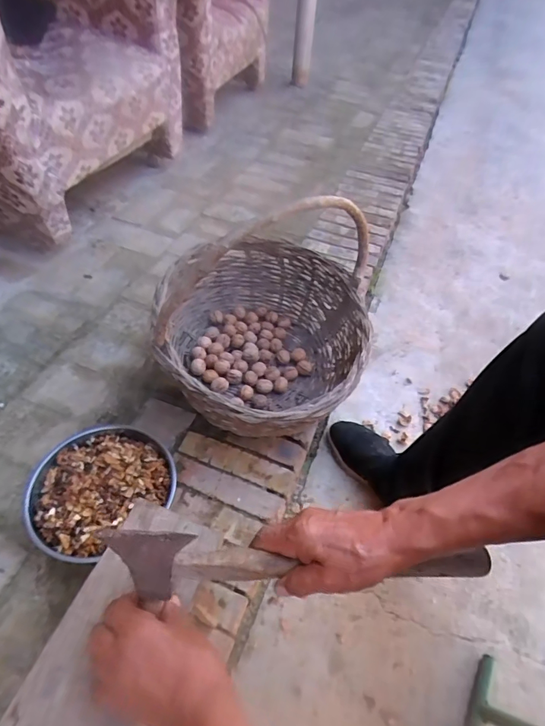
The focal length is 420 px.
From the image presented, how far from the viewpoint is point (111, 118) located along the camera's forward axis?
1.117m

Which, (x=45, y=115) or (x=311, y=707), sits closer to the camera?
(x=311, y=707)

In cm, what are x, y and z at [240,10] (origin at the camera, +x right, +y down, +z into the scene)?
(-12.7, -137.9, 163.0)

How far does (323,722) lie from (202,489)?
38.0cm

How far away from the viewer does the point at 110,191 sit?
4.427ft

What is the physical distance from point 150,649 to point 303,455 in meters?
0.486

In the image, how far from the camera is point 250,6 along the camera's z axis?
66.37 inches

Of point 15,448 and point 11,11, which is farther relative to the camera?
point 11,11

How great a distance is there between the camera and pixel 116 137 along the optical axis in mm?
1171

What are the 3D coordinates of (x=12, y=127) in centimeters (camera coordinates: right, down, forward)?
(-54.8, -49.8, 87.9)

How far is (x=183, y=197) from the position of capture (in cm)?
136.0

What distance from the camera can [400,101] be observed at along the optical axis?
6.903ft

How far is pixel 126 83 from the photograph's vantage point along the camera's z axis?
1113 millimetres

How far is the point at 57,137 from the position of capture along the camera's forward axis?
3.244ft

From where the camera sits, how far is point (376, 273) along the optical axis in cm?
125.6

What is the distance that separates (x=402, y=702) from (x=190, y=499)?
441mm

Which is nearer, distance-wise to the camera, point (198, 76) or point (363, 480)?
point (363, 480)

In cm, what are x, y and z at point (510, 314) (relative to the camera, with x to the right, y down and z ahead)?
(68.7, -14.1, 120.1)

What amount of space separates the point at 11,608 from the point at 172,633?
0.395 m

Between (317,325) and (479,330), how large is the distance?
0.504m

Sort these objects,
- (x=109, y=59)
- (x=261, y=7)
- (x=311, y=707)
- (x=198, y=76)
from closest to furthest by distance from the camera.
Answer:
(x=311, y=707), (x=109, y=59), (x=198, y=76), (x=261, y=7)

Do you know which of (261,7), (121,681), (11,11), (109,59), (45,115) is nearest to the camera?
(121,681)

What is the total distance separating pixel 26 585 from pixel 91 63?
118.8 cm
